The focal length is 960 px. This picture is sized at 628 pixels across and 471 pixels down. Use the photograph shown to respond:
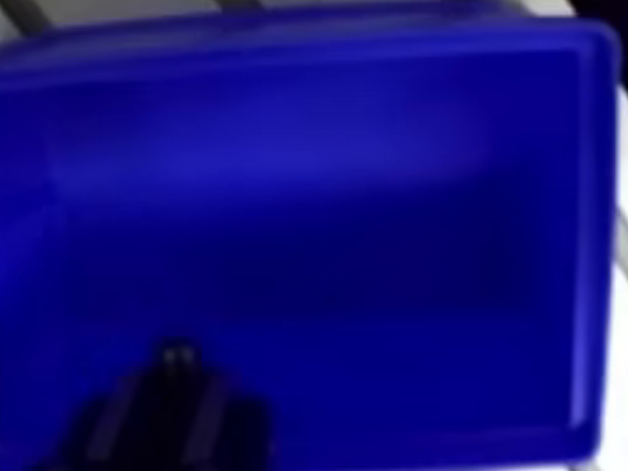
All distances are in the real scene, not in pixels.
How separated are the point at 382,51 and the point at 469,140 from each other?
0.258 ft

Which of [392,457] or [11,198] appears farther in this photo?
[11,198]

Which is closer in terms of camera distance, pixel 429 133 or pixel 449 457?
pixel 449 457

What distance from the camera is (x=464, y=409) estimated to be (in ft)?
0.757

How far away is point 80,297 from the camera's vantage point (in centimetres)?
28.4

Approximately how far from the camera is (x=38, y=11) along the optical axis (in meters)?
0.263

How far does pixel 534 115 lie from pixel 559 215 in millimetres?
32

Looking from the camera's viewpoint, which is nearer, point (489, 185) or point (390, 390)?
point (390, 390)

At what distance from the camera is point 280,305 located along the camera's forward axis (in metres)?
0.282

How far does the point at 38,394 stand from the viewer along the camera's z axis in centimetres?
25.6

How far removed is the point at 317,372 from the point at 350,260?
37 millimetres

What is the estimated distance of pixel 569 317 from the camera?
21.5 centimetres

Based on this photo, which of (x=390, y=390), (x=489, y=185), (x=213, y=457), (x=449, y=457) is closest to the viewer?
(x=213, y=457)

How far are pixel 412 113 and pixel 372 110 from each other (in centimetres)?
1.1

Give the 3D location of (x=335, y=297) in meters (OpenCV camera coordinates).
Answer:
(0.006, 0.018, 0.280)

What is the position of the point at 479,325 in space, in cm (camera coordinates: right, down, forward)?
(4.7, 2.5, 26.7)

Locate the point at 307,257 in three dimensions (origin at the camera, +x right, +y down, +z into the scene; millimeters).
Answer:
(-2, 7, 277)

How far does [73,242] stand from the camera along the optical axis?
0.280m

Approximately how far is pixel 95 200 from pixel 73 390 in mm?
56

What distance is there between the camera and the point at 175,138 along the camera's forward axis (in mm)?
268

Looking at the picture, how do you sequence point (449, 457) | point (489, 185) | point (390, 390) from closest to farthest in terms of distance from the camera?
1. point (449, 457)
2. point (390, 390)
3. point (489, 185)

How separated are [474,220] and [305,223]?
48mm

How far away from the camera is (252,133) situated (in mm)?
267
